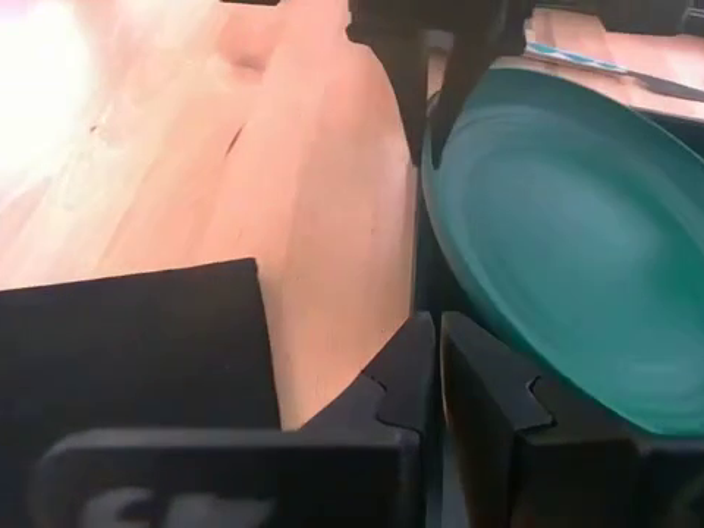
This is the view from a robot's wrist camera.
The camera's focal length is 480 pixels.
the spot at pixel (x=138, y=91) depth (from camera)	34.5cm.
the spot at pixel (x=216, y=96) depth (from camera)	35.1cm.
the spot at pixel (x=333, y=172) depth (from camera)	31.5cm.
the spot at pixel (x=179, y=167) depth (from camera)	30.5cm.
the spot at pixel (x=81, y=44) depth (from camera)	37.2cm.
the spot at pixel (x=143, y=426) depth (from camera)	20.7cm.
